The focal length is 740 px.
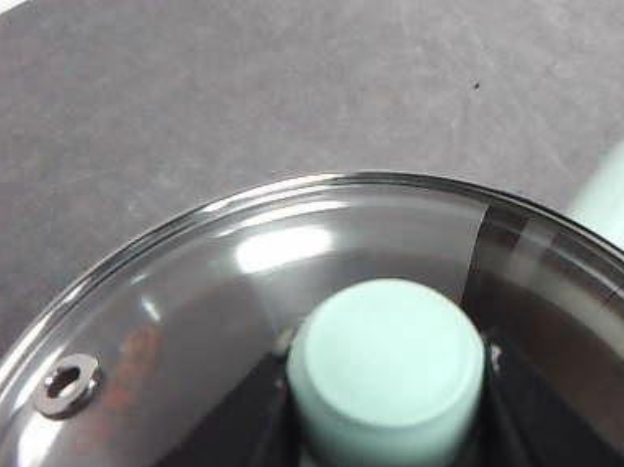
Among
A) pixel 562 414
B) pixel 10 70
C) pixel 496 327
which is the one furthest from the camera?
pixel 10 70

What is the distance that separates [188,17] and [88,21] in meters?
0.06

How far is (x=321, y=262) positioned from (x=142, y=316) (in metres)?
0.05

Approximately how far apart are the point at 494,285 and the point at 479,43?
0.31 meters

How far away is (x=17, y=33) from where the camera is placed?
0.48 m

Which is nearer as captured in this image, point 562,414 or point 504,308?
point 562,414

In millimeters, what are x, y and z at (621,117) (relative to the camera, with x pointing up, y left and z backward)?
(68, -181, -416)

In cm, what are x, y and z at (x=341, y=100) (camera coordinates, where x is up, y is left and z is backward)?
(7.9, -1.7, -43.3)

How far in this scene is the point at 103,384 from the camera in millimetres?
177

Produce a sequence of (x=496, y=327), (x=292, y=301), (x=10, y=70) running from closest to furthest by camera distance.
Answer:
(x=496, y=327)
(x=292, y=301)
(x=10, y=70)

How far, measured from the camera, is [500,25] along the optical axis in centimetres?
47.8

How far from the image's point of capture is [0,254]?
1.203 feet

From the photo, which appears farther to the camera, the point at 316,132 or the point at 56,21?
the point at 56,21

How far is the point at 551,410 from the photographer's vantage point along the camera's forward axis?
0.305 ft

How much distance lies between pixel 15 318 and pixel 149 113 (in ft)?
0.46

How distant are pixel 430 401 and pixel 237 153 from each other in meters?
0.32

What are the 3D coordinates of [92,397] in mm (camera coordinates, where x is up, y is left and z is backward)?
(-36, 49, -175)

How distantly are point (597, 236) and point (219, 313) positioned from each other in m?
0.10

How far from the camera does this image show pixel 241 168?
39.9 centimetres

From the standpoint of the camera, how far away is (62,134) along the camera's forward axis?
419 millimetres

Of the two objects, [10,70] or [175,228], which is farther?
[10,70]

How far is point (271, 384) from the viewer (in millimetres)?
110

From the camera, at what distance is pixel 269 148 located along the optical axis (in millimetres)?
409
